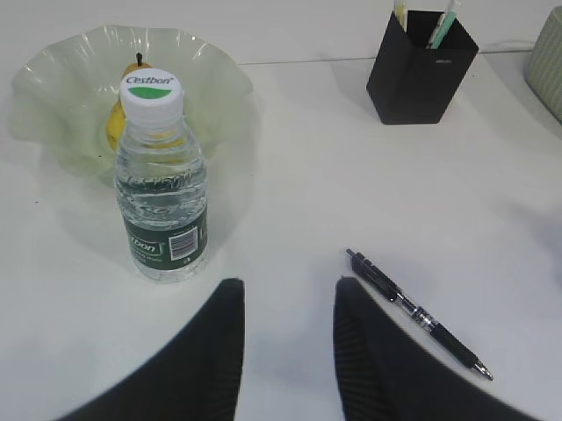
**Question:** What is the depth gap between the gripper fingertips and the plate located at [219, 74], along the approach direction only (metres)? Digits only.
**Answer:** 0.374

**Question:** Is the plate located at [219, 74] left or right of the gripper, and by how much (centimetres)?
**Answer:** 7.0 left

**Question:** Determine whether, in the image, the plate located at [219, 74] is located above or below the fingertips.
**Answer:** above

